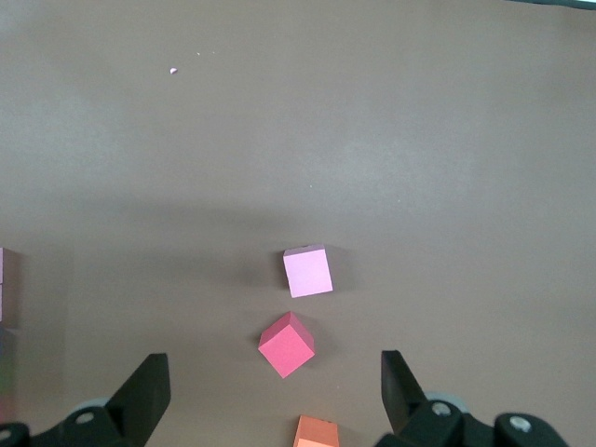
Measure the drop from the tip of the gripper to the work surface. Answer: The fingertips are 39.7 cm off the work surface.
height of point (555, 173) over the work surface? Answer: Point (555, 173) is 0.0 cm above the work surface.
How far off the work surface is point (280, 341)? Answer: Point (280, 341) is 6.0 cm above the work surface.
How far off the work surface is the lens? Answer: The camera is 55.3 cm above the work surface.
